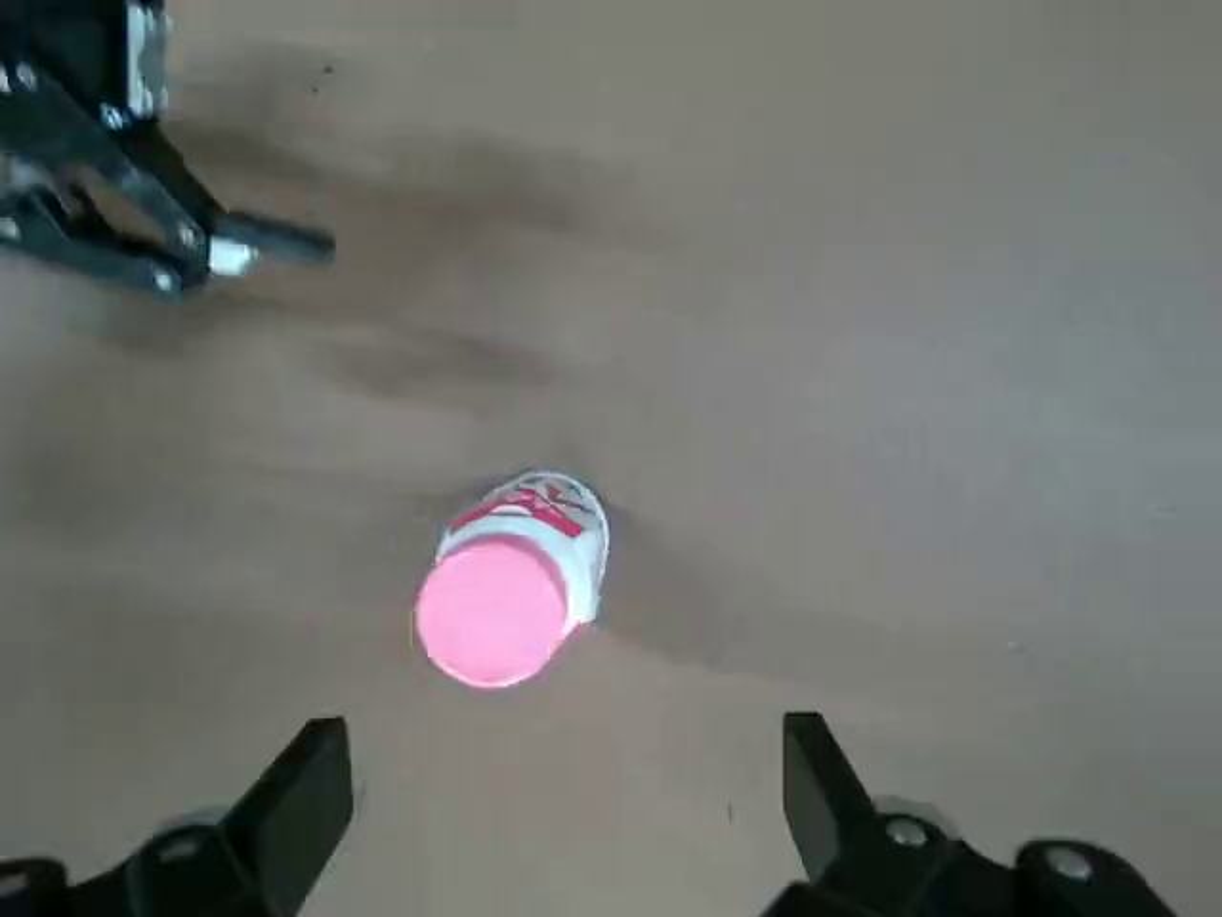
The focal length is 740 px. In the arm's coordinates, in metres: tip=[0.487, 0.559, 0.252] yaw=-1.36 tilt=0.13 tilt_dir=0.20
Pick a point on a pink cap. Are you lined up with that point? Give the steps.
Pink cap: pixel (493, 608)
Spot straight below the gripper: (599, 570)
Offset right in the picture ≈ -0.022 m
Offset up in the picture ≈ 0.018 m, after correcting for the viewing angle (in raw pixels, the point is below the landing spot)
Picture right, in the arm's axes = (cos(yaw), sin(yaw)) = (cos(-1.36), sin(-1.36)) = (0.209, -0.978)
Picture up, in the arm's axes = (-sin(yaw), cos(yaw)) = (0.978, 0.209)
Move = offset right × picture right + offset up × picture up = -0.022 × (0.209, -0.978) + 0.018 × (0.978, 0.209) = (0.013, 0.025) m
New position = tip + move = (0.487, 0.559) + (0.013, 0.025) = (0.500, 0.584) m
Distance to move = √(0.013² + 0.025²) = 0.028 m
Lined up (within 0.02 m)? 0.028 ≥ 0.02, so no
